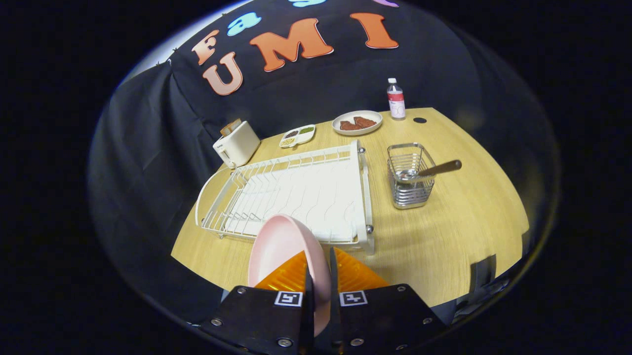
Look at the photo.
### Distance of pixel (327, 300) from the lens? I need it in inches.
About 3.3 inches from the camera.

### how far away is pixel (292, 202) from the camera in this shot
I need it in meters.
Roughly 0.385 meters.

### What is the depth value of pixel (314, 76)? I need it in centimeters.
About 58.0 centimeters.

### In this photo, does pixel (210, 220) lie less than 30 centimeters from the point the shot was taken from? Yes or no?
no

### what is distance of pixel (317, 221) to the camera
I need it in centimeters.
32.3 centimeters from the camera.

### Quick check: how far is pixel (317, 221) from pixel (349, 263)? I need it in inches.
I get 8.5 inches.

